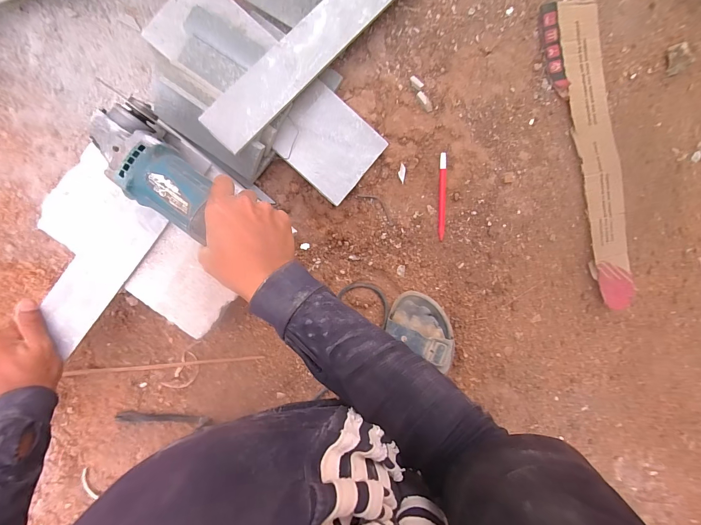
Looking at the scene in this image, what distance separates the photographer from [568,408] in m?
0.558

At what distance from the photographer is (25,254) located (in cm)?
46.9

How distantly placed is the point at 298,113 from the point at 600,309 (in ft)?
1.952

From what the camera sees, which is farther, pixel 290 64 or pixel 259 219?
pixel 290 64

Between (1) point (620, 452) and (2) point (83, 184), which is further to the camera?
(1) point (620, 452)

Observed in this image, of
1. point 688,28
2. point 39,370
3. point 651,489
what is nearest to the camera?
point 39,370

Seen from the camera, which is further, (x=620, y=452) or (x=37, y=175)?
(x=620, y=452)

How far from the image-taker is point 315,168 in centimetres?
44.9

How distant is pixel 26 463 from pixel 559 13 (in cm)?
90.6

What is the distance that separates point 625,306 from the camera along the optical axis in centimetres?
54.9

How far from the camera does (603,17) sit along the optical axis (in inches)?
19.90

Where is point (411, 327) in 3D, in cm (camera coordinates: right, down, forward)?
(9.0, 9.5, 45.9)

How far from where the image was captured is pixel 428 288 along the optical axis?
1.689ft

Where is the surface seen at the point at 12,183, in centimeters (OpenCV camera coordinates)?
(-48.9, -11.4, 45.4)

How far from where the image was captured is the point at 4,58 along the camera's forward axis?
0.432 meters

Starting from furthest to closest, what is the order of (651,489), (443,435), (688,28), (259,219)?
(651,489)
(688,28)
(259,219)
(443,435)

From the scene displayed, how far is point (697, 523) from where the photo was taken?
0.619 meters

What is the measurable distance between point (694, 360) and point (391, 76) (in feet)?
2.452

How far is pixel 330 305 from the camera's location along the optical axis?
0.906 feet

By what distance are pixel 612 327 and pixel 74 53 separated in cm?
94.1

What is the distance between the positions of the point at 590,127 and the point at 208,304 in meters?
0.649

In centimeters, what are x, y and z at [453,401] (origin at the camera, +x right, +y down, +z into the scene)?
(8.2, 11.1, 25.0)

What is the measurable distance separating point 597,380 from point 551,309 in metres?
0.161
